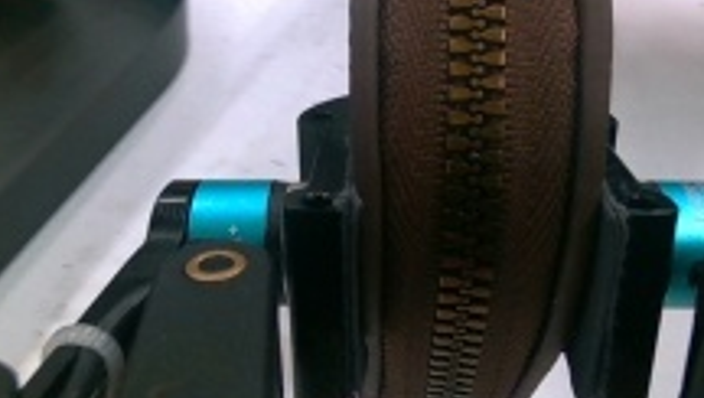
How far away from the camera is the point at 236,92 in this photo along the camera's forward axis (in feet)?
1.000

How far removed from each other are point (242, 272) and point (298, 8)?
1.005 ft

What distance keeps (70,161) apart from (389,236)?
19.0 cm

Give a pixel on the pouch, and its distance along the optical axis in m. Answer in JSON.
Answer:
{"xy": [474, 83], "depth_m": 0.074}

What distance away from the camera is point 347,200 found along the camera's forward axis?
81mm

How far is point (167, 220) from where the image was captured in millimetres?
89

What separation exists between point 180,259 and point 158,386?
19 mm

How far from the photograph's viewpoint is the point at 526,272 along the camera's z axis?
0.082 meters

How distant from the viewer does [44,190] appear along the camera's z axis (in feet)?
0.761

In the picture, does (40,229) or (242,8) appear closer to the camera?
(40,229)

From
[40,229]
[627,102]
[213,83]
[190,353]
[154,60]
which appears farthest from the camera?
[627,102]

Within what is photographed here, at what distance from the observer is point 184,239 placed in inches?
3.47

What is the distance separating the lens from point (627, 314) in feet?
0.262

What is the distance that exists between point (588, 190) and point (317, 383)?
4.0 centimetres

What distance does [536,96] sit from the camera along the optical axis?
0.074 m

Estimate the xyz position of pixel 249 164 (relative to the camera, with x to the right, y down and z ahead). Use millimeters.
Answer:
(-39, -14, 274)

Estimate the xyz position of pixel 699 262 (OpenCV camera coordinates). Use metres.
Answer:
(0.041, 0.008, 0.083)

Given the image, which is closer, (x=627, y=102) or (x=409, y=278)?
(x=409, y=278)
